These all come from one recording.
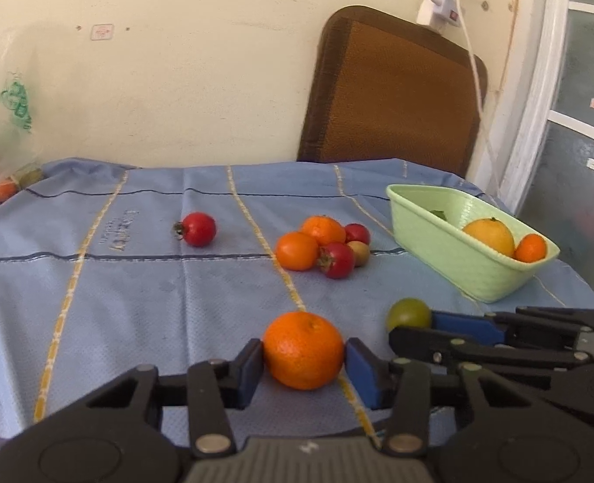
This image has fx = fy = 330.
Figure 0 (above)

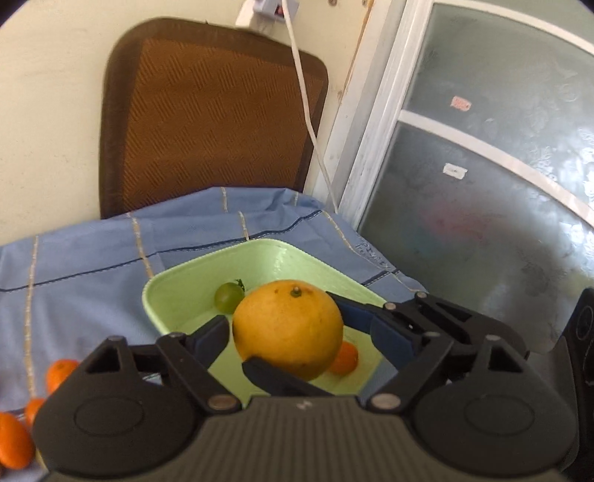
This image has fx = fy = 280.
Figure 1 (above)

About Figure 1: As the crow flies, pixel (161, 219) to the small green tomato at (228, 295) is 0.17 meters.
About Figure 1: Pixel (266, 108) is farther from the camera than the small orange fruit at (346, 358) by 0.19 meters.
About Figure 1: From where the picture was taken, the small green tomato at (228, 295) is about 0.25 meters away.
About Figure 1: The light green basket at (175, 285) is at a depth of 0.22 meters.
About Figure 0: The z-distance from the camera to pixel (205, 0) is 0.35 meters.
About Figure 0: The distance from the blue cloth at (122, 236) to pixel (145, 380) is 0.21 meters.
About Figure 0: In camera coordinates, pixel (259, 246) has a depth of 0.28 meters.
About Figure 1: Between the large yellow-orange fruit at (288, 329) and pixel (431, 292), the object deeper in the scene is pixel (431, 292).
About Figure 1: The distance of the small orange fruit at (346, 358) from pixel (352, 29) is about 0.58 meters.
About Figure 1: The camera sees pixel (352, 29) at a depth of 0.41 meters.
